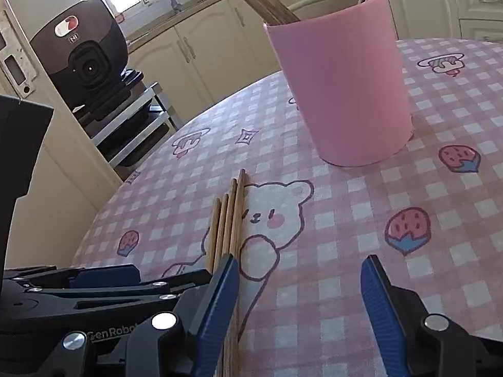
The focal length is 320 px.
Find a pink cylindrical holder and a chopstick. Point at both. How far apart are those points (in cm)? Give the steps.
Pink cylindrical holder: pixel (341, 64), depth ≈ 17.1 cm
Chopstick: pixel (264, 3), depth ≈ 15.3 cm
Difference in the image plane ≈ 5.3 cm
Depth difference = 17.1 - 15.3 = 1.8 cm
Straight-line distance = √(difference in the image plane² + depth difference²) = √(5.3² + 1.8²) = 5.6 cm
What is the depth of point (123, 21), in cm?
170.8
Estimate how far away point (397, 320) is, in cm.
7.9
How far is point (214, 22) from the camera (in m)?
1.63
